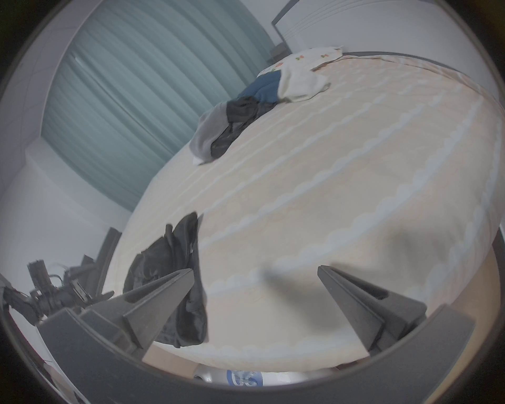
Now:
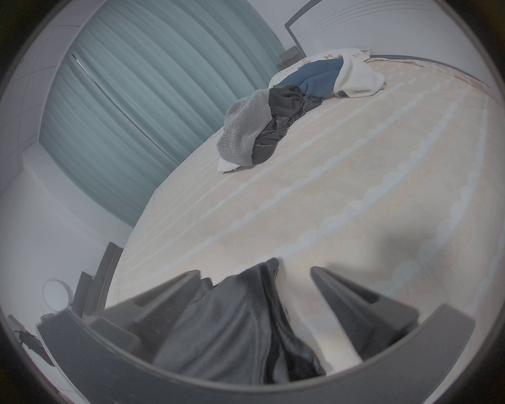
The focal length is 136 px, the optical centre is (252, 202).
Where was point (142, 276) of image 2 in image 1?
[138, 242]
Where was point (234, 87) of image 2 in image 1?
[225, 83]
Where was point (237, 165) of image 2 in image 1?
[202, 160]
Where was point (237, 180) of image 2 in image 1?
[202, 171]
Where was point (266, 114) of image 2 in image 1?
[223, 122]
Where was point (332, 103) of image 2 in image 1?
[278, 108]
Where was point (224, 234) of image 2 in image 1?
[186, 204]
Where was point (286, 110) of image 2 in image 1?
[241, 117]
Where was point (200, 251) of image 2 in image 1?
[174, 215]
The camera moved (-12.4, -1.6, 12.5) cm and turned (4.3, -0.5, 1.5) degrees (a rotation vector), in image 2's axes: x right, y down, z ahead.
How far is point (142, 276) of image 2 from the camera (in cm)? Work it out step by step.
Match in image 1: (138, 242)
Lens distortion: too large to triangulate
Depth by eye ≈ 31.3 cm
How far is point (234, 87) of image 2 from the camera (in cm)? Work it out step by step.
Match in image 1: (225, 83)
Lens distortion: too large to triangulate
Depth by eye ≈ 107.5 cm
